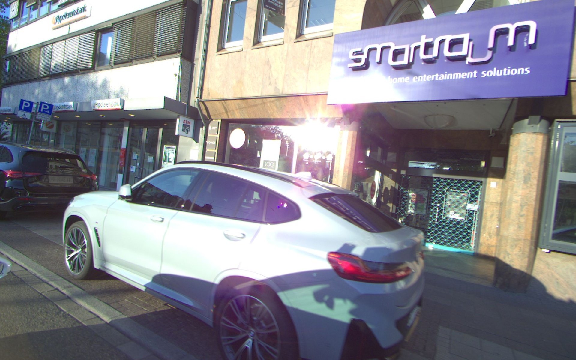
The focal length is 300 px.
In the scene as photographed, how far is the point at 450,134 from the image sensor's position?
946cm

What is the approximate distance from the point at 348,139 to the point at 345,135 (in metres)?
0.13

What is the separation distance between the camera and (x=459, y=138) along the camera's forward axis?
30.6ft

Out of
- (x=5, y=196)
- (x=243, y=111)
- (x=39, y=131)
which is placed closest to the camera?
(x=5, y=196)

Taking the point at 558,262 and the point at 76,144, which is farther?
the point at 76,144

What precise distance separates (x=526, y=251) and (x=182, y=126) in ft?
30.1

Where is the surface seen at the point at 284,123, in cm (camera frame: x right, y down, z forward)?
(-13, -178, 854)

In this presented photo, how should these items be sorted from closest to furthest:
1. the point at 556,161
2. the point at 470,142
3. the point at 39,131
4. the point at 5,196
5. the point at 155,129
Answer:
1. the point at 556,161
2. the point at 5,196
3. the point at 470,142
4. the point at 155,129
5. the point at 39,131

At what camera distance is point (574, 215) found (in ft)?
16.6

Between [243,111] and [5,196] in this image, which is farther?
[243,111]

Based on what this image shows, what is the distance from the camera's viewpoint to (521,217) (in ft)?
17.5

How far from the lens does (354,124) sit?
712 cm

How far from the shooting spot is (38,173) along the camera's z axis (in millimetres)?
6117

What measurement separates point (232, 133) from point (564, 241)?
9.08 metres

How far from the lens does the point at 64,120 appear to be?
1433 centimetres

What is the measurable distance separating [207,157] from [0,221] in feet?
16.5

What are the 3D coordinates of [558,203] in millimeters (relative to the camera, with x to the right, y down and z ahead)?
(4693, 256, 5160)

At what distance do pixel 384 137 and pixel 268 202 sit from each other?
7838 millimetres

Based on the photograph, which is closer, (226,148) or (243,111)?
(243,111)

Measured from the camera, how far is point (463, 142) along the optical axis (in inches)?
365

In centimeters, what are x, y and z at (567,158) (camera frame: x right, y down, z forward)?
(482, -49, 512)

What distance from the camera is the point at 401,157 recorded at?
403 inches

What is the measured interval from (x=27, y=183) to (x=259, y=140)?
7465mm
